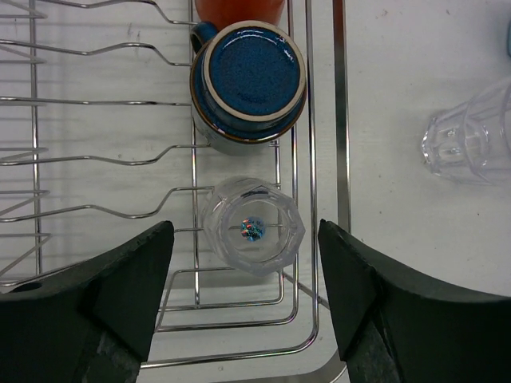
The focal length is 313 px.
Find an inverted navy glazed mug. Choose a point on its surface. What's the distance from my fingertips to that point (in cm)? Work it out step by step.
Where the fingertips would meet: pixel (243, 245), depth ≈ 14.8 cm
Inverted navy glazed mug: pixel (248, 84), depth ≈ 14.8 cm
Ahead = object depth − fingertip depth = 14.8 − 14.8 = 0.0 cm
Right of the fingertips ≈ 0.2 cm
Down from the fingertips ≈ -7.7 cm
Distance = √(ahead² + right² + down²) = √(0.0² + 0.2² + (-7.7)²) = 7.7 cm
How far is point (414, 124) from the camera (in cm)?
27.0
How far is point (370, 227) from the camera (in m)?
0.265
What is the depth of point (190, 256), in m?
0.249
